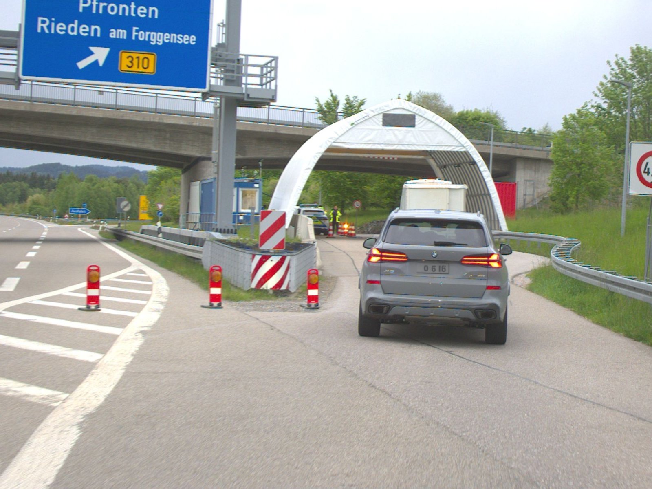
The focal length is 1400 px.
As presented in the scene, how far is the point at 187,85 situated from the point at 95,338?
24070 millimetres

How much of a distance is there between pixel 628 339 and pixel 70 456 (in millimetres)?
12825

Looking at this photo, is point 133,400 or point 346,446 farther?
point 133,400

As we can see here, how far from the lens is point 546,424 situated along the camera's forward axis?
437 inches

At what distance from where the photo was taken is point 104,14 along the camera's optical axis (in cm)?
4004

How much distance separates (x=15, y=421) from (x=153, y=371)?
3.56 m

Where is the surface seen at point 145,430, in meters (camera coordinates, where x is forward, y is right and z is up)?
(9.87, -1.27, -1.31)

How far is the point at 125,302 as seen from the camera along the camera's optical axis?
2489cm

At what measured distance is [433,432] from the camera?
10087 millimetres

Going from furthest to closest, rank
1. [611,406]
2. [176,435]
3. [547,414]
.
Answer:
1. [611,406]
2. [547,414]
3. [176,435]

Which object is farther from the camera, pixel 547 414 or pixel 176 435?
pixel 547 414

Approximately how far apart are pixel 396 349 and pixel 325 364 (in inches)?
98.9

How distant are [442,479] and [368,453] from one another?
930 millimetres

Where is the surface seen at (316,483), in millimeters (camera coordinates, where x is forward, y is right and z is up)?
(8009, -54, -1361)

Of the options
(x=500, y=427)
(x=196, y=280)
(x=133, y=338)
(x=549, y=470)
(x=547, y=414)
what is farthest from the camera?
(x=196, y=280)

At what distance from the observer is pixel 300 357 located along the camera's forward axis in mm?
15540

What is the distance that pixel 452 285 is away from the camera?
1739 cm

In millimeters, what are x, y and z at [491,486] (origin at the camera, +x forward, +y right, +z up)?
(8021, 953, -1385)

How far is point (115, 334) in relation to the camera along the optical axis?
17974 millimetres

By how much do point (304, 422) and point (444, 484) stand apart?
99.8 inches

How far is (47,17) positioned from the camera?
39.8 m

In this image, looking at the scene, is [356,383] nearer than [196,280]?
Yes

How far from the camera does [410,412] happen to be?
36.5 feet
